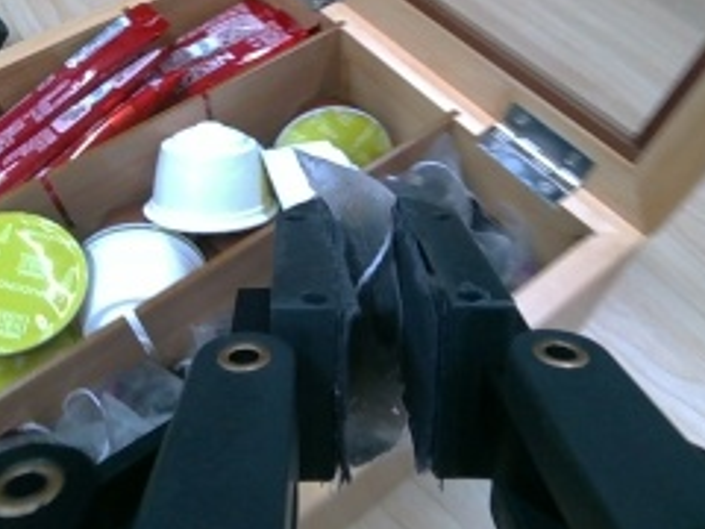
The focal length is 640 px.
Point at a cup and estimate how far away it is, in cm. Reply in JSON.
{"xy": [210, 183], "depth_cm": 23.4}
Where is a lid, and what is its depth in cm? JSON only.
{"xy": [574, 22], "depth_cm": 23.3}
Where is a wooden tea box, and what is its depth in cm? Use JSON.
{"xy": [530, 39], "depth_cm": 24.2}
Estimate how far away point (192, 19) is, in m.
0.31
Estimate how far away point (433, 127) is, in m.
0.24
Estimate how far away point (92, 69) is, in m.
0.27
